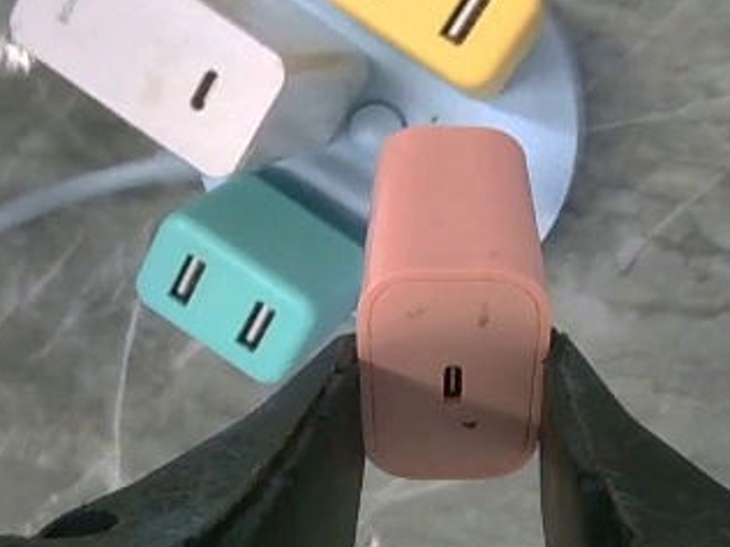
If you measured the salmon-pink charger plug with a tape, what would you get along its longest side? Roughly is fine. 58 mm.
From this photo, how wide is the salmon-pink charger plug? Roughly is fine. 26 mm.
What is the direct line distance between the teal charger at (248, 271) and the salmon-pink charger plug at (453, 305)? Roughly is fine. 79 mm.
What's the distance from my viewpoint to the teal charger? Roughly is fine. 191 mm.
